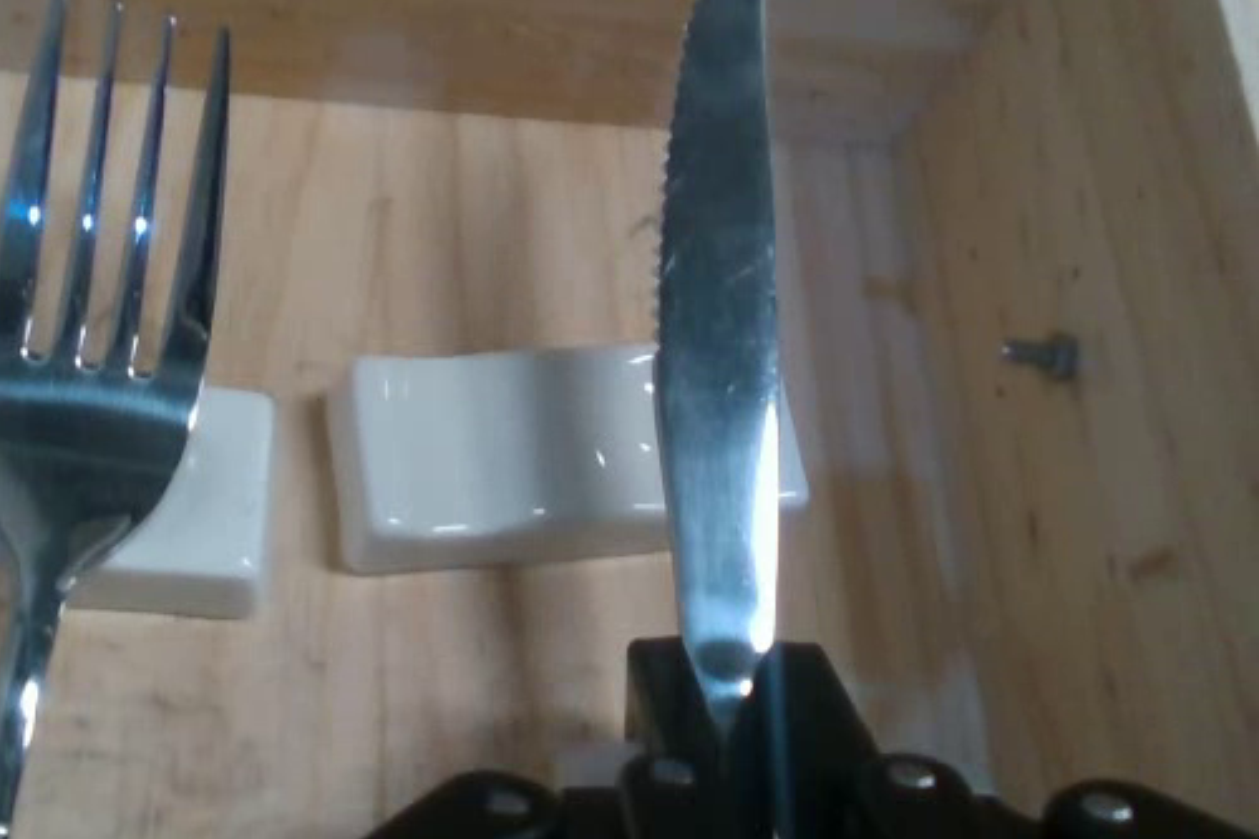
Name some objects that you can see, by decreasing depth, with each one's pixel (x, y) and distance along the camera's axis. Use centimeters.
white ceramic cutlery rest: [535, 454], 23.9 cm
metal screw: [1056, 356], 23.6 cm
metal screw: [915, 774], 13.8 cm
metal screw: [504, 799], 13.8 cm
metal screw: [668, 772], 13.7 cm
metal screw: [1109, 807], 13.5 cm

